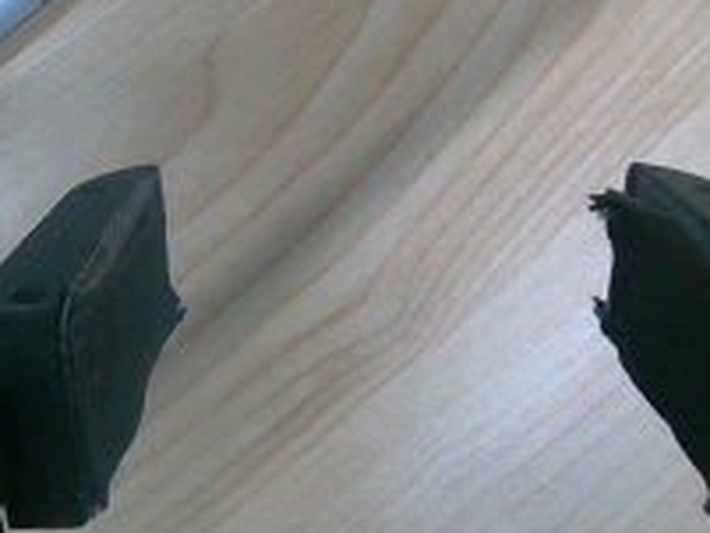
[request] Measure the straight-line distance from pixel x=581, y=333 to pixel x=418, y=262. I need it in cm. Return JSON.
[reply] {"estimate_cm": 4.1}
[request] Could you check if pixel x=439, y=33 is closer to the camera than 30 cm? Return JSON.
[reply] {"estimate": true}
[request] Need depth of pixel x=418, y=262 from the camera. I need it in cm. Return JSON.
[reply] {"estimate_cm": 17.6}
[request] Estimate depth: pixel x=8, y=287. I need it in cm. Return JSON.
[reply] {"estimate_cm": 7.8}
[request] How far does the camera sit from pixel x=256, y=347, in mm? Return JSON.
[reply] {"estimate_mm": 169}
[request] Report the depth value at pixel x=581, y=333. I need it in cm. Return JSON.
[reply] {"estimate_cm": 17.9}
